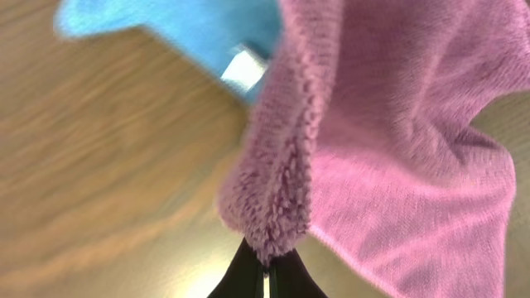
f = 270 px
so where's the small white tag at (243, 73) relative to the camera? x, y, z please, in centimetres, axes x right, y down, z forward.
[-1.2, -4.9, 17.5]
